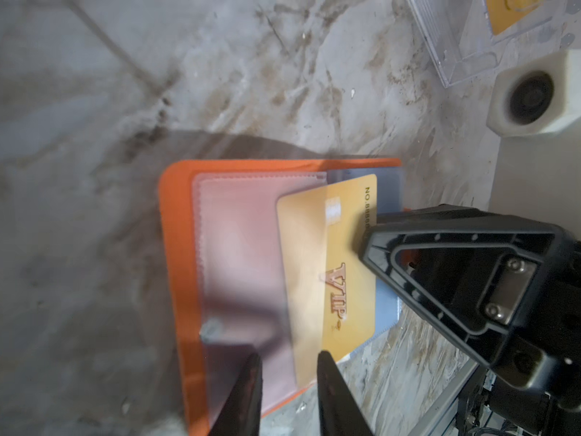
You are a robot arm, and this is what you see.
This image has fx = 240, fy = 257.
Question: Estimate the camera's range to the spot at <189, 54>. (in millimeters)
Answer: 80 mm.

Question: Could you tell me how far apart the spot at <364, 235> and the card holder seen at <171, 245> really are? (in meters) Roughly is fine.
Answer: 0.08 m.

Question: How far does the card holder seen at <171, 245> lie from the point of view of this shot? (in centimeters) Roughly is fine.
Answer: 8 cm.

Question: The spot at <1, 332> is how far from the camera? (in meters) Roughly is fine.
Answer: 0.06 m.

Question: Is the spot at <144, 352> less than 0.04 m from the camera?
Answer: No.

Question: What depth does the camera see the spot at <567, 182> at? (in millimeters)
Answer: 119 mm.

